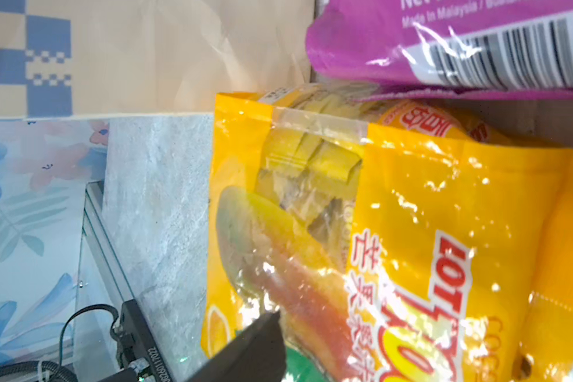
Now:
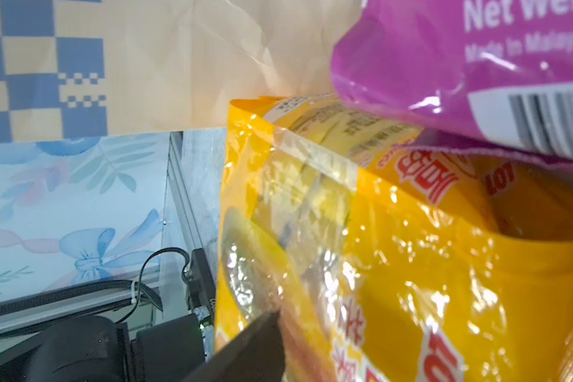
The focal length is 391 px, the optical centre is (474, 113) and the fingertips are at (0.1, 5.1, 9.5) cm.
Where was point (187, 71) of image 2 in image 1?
[152, 56]
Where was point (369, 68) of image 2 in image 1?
[335, 41]
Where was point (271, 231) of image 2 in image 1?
[273, 198]
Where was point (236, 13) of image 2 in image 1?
[197, 4]
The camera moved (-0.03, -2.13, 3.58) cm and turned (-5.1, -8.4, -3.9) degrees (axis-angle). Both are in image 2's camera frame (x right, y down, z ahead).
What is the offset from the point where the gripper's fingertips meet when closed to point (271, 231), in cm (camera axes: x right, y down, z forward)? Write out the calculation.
Same point in image 1: (273, 198)
Lens distortion: small
With the camera's turn undone = (273, 198) rotated by (5.1, 8.4, 3.9) degrees = (339, 147)
Disparity in y = 147 − 231 = -84 px
Pixels from centre = 147 − 113 = 34 px
Depth = (focal length × move down − pixels from centre × move ahead) ÷ disparity = (391 × (-2.13) − 34 × 3.58) ÷ (-84) = (-832.83 − 121.72) ÷ (-84) = -954.55 ÷ (-84) = 11.4 cm
Right of the camera ≈ -5.9 cm
Down from the camera ≈ 3.2 cm
From the fingertips = (right, down, depth) − fingertips = (-5.9, 3.2, 11.4) − (0.1, 5.1, 9.5) = (-6.0, -1.9, 1.9) cm
Would closing now pinch that exact spot? no
